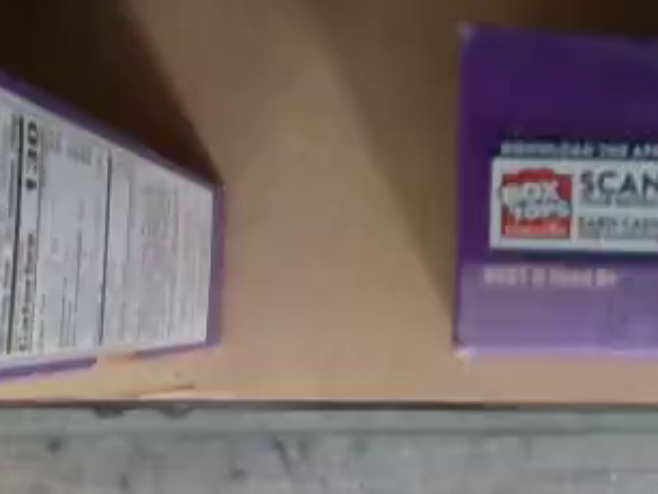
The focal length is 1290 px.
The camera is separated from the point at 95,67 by 15.2 inches.
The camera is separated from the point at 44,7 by 15.2 inches.
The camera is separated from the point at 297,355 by 15.0 inches.
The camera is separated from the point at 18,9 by 15.3 inches.
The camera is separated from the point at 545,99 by 6.9 inches.
